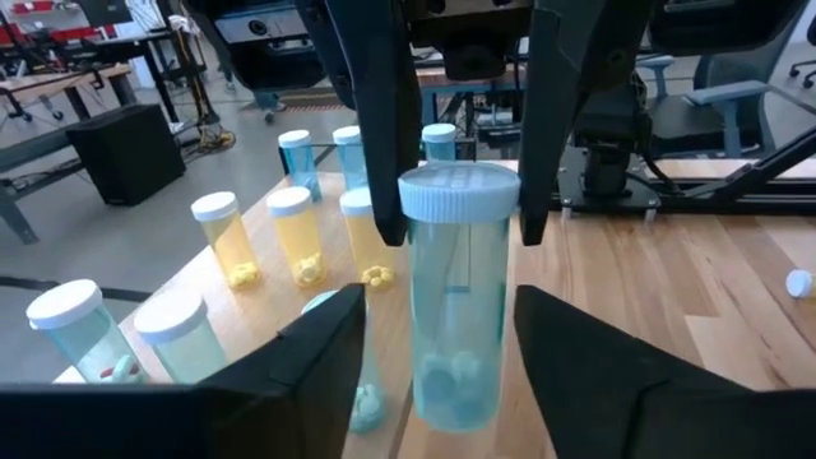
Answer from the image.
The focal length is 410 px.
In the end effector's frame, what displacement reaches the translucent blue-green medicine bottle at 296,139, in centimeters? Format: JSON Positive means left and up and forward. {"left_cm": 10.8, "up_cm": 1.1, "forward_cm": 25.8}
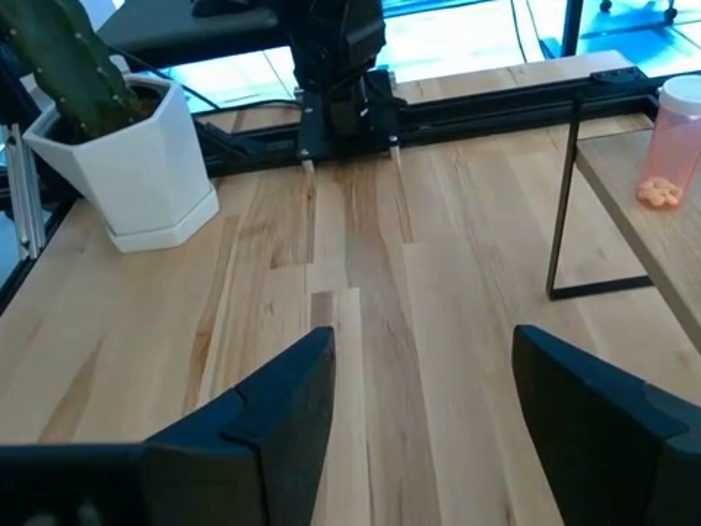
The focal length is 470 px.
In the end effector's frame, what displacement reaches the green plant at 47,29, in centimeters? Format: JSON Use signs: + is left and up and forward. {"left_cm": 27.5, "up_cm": 9.8, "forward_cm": 30.8}
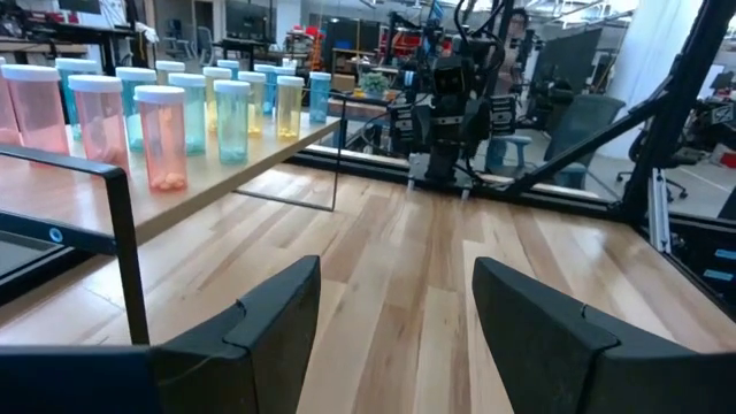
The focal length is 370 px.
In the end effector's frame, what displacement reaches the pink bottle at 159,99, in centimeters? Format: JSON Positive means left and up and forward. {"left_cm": 12.8, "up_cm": 4.3, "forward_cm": 11.6}
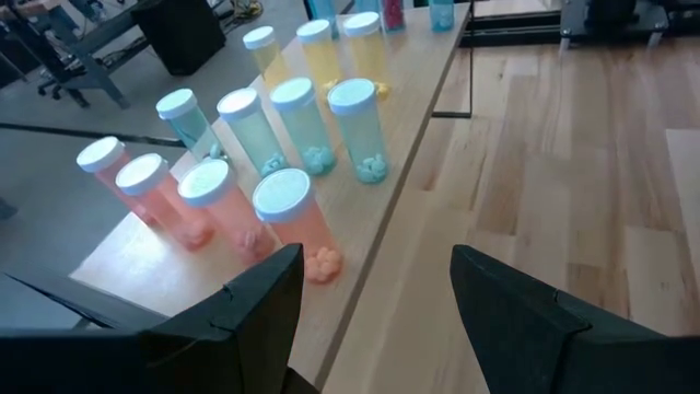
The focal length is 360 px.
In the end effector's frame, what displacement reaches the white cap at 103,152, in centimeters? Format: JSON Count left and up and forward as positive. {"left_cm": 16.4, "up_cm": 0.9, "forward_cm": 11.6}
